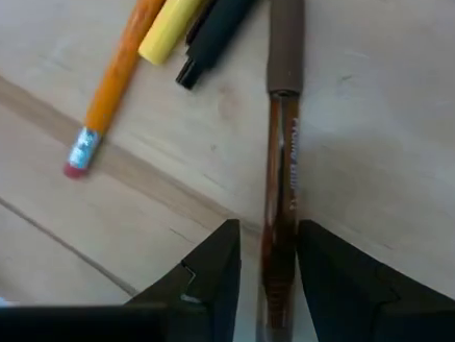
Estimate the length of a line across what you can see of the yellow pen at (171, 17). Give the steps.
True size ≈ 1.1 cm
Endpoints: (160, 11), (189, 27)
Apparent size = √((189 − 160)² + (27 − 11)²) = 33 px
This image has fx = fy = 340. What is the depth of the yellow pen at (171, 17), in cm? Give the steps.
Depth = focal length × true size ÷ apparent size = 340 × 1.1 ÷ 33 = 11.3 cm
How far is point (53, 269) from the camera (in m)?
0.13
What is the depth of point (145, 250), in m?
0.12
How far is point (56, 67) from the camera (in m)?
0.12
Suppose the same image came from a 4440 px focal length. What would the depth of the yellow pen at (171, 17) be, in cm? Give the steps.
Depth = focal length × true size ÷ apparent size = 4440 × 1.1 ÷ 33 = 148.0 cm
